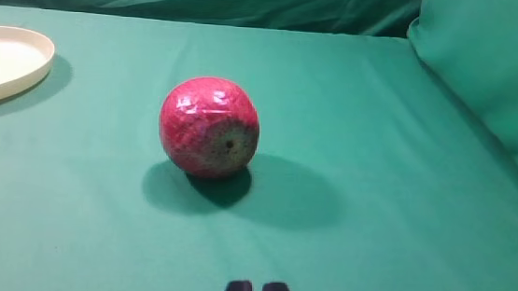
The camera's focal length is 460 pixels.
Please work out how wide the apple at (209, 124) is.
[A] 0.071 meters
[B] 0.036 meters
[A]
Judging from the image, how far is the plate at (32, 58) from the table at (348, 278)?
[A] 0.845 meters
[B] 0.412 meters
[B]
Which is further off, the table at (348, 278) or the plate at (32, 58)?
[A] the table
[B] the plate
[B]
